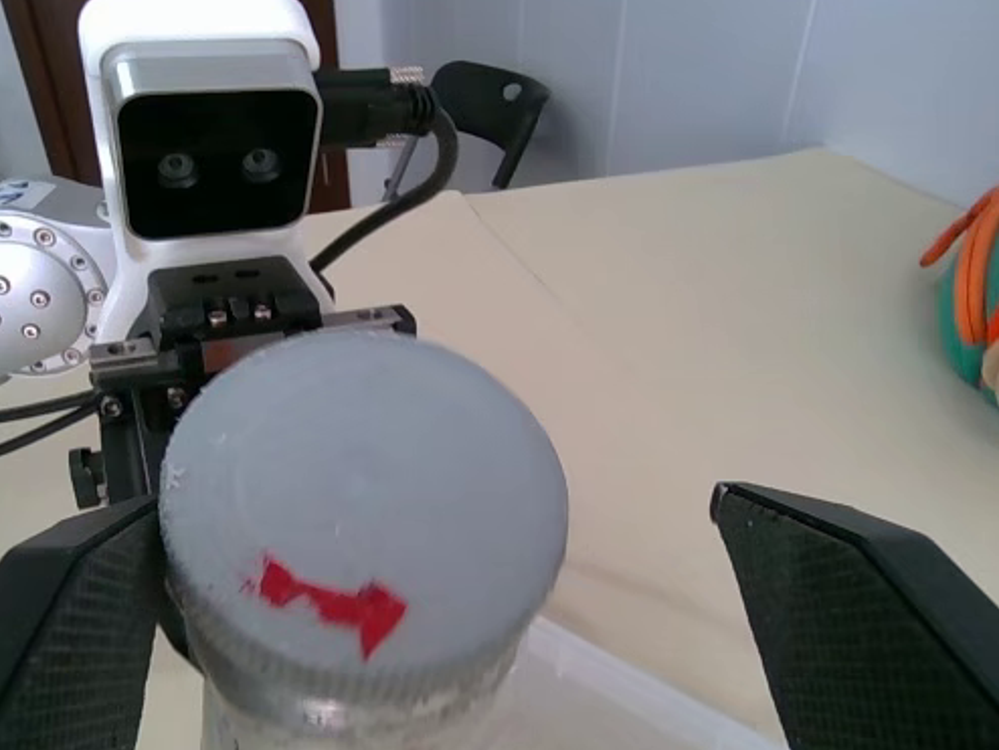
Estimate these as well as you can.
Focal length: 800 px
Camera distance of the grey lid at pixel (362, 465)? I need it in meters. 0.093m.
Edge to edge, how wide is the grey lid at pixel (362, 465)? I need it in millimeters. 46mm.
